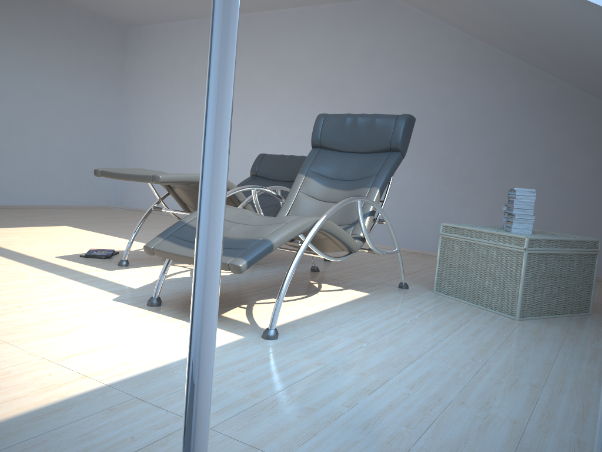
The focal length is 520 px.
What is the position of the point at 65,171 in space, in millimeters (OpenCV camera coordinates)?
(-3525, -814, 7804)

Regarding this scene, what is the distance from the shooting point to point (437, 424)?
166cm

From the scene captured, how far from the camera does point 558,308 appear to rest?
3.34 metres

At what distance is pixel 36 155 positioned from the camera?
7.39 meters

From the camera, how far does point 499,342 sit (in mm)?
2641

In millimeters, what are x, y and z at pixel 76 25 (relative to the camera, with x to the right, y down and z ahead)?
(-3309, -2946, 7672)

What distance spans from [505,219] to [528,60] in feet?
7.63

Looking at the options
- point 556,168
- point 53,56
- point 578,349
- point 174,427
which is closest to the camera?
point 174,427

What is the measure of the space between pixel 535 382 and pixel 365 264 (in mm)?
2781

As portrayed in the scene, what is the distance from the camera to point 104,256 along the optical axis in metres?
4.01

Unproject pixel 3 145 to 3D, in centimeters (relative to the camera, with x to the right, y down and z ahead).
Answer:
(-398, -108, 699)

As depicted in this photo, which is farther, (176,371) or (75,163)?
(75,163)

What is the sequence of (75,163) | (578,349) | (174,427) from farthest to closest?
1. (75,163)
2. (578,349)
3. (174,427)

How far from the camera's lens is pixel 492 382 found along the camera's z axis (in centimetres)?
208

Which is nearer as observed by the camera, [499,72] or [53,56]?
[499,72]

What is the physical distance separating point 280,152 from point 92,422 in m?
5.70

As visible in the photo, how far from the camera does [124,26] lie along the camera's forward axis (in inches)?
330

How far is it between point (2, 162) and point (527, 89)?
259 inches

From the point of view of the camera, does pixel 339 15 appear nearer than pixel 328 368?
No

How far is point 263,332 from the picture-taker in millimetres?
2469

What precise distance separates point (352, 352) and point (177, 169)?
6226 mm

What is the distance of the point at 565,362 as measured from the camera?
241 centimetres

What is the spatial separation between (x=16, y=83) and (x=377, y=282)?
586cm
